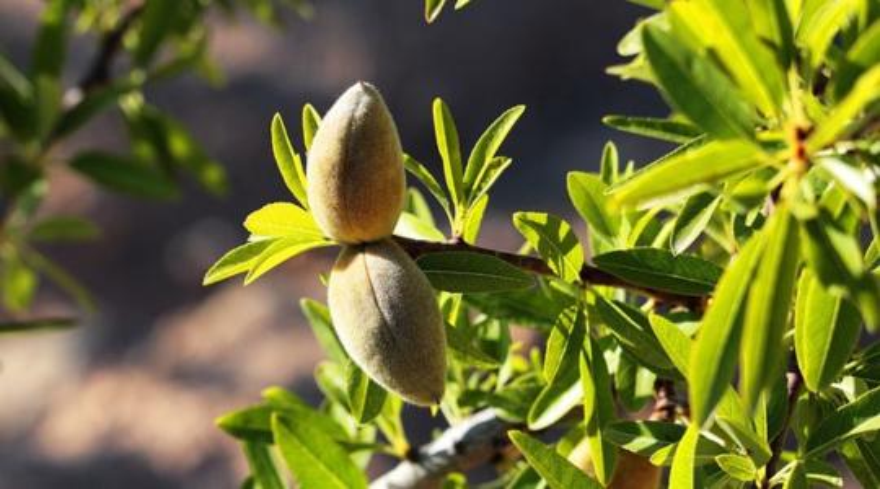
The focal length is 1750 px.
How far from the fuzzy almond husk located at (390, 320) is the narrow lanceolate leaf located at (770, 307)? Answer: The distance is about 98mm.
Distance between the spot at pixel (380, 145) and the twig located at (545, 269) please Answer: About 63mm apart.
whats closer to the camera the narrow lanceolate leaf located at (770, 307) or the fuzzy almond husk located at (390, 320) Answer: That's the narrow lanceolate leaf.
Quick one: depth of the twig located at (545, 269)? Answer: The camera is 449mm from the twig located at (545, 269).
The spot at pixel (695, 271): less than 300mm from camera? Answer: Nope
